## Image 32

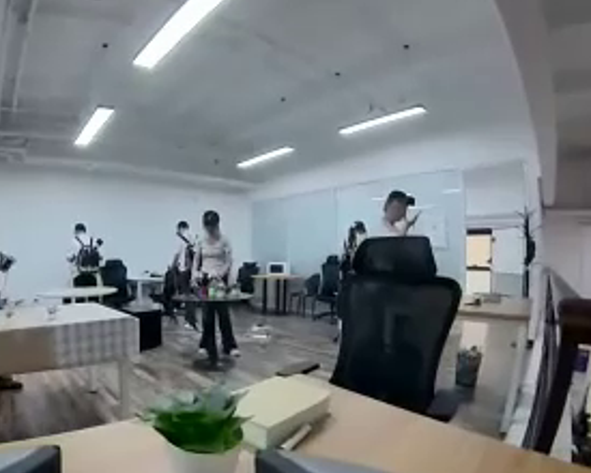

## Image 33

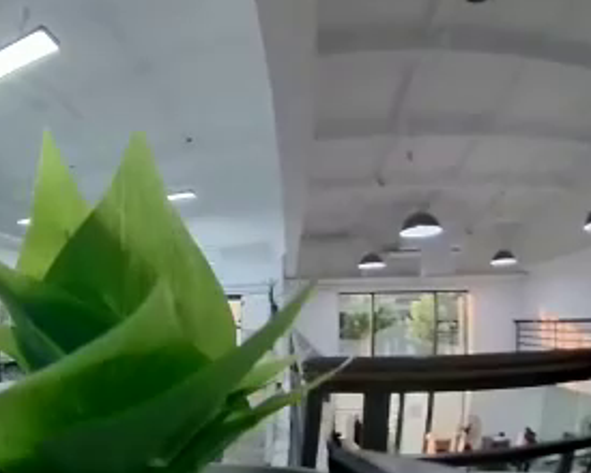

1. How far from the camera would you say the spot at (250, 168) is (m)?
Roughly 5.61 m
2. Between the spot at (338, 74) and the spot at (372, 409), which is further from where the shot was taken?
The spot at (338, 74)
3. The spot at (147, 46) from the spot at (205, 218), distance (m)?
Roughly 3.39 m
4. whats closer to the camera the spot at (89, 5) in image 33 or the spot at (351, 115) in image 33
The spot at (89, 5) in image 33
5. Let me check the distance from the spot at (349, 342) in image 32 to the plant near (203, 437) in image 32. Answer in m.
Roughly 1.25 m
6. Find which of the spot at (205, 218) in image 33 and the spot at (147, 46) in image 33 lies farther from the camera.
The spot at (205, 218) in image 33
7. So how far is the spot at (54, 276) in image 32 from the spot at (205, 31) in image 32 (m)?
Roughly 4.32 m
